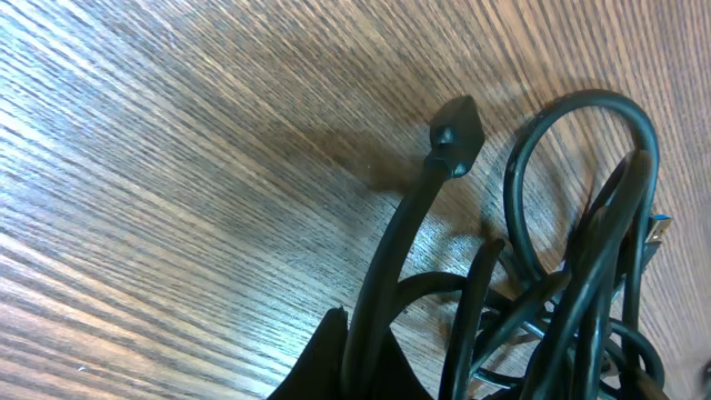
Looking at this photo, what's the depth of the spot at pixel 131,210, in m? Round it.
Approx. 0.09 meters.
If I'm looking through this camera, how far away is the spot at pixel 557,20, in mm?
Approx. 104 millimeters.
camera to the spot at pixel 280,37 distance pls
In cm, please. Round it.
Approx. 8 centimeters.
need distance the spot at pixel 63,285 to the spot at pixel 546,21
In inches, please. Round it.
Approx. 6 inches.
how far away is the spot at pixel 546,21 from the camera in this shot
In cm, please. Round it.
Approx. 10 centimeters.
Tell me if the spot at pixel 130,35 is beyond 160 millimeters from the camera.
Nope.
